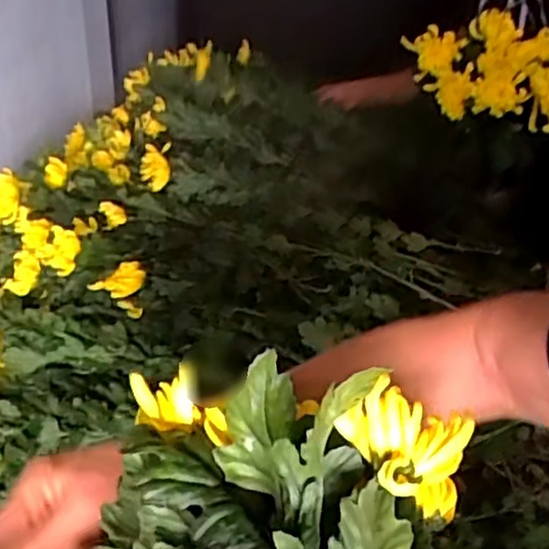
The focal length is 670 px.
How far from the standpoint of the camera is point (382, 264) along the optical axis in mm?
1161

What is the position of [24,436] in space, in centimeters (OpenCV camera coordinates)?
(-31.8, 20.6, 85.3)

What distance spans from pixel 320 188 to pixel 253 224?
23.5cm

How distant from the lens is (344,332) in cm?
100.5

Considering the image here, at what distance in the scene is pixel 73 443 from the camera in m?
0.890

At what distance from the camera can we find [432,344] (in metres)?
0.417

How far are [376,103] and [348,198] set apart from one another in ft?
0.814

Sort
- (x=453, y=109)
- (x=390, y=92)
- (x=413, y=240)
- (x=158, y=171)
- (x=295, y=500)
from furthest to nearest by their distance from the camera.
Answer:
(x=390, y=92) > (x=413, y=240) > (x=158, y=171) > (x=453, y=109) > (x=295, y=500)

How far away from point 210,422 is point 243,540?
0.069 metres

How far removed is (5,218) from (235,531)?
787mm

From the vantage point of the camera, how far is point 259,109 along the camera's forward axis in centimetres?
143.4

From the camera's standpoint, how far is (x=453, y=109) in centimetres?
86.0

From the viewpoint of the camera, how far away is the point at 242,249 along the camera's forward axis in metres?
1.033

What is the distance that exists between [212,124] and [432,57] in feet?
1.989

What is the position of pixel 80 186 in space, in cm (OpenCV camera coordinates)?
(-28.8, -13.1, 99.7)

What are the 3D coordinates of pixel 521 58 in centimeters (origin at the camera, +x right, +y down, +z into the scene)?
(31.4, -27.5, 86.1)

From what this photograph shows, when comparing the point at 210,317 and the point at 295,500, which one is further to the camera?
the point at 210,317

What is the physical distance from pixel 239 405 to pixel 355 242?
84.6cm

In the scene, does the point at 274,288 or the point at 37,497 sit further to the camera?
the point at 274,288

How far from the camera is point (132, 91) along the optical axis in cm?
147.4

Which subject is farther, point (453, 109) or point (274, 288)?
point (274, 288)

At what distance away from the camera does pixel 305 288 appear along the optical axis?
3.376ft

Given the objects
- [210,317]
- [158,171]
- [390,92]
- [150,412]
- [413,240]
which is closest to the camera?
[150,412]
